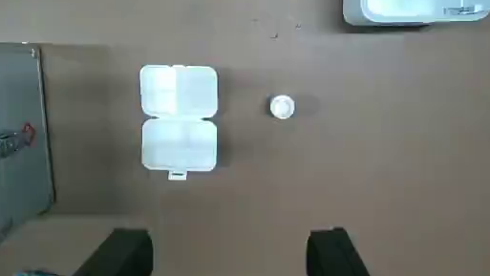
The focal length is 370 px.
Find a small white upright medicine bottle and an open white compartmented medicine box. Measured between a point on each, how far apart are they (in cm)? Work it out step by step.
Small white upright medicine bottle: at (283, 107), depth ≈ 50.7 cm
Open white compartmented medicine box: at (180, 117), depth ≈ 54.1 cm
Difference in the image plane ≈ 14.9 cm
Depth difference = 54.1 - 50.7 = 3.4 cm
Straight-line distance = √(difference in the image plane² + depth difference²) = √(14.9² + 3.4²) = 15.3 cm
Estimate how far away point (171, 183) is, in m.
0.575
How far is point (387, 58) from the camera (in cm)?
53.2
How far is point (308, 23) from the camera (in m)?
0.526
